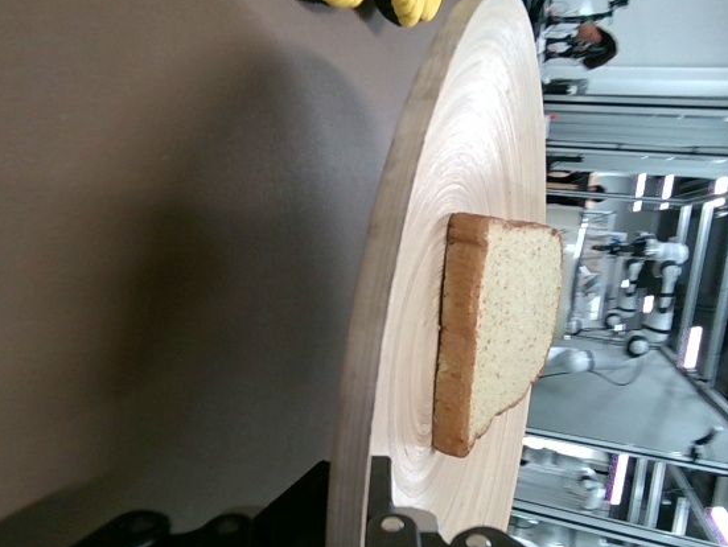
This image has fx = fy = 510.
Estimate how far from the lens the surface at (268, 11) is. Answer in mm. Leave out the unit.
198
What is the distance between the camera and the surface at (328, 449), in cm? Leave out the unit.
30.6
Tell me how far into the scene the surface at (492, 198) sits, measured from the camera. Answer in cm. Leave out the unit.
24.3
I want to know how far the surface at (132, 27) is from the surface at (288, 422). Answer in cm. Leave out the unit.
18.0
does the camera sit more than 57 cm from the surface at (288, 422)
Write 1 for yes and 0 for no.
0
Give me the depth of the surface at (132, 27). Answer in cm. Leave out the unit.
13.8
